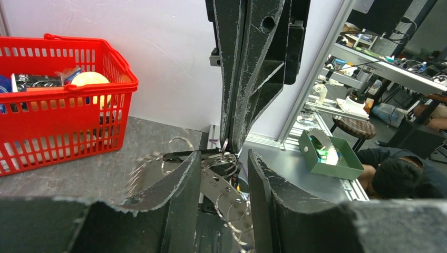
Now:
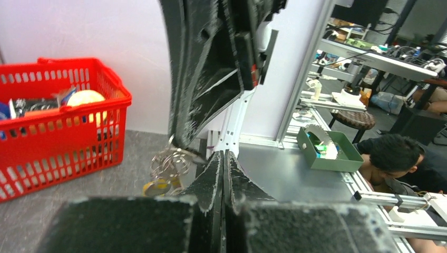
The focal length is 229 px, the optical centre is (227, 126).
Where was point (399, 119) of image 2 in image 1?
[398, 132]
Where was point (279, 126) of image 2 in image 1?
[282, 127]
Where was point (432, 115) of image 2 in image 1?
[432, 131]
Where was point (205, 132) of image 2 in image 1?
[208, 125]
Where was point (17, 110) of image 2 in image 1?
[19, 85]
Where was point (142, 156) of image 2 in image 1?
[142, 144]
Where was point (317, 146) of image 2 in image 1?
[319, 150]
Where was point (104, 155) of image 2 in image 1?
[104, 139]
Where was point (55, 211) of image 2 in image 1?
[50, 191]
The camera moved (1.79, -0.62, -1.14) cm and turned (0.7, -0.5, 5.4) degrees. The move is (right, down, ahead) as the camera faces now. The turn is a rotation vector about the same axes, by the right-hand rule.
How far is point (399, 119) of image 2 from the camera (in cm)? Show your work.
In image 1: (398, 132)
Lens distortion: small
Corrected for the turn = (398, 132) rotated by (-0.7, 0.5, -5.4) degrees = (401, 119)
Parallax in x = 401 - 399 = 2 px, too small to triangulate
Depth by eye: about 285.7 cm
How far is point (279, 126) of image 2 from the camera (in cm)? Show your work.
In image 1: (282, 127)
Lens distortion: small
Corrected for the turn = (282, 127) rotated by (-0.7, 0.5, -5.4) degrees = (284, 125)
Parallax in x = 284 - 279 = 5 px, too small to triangulate
Depth by eye: about 92.7 cm
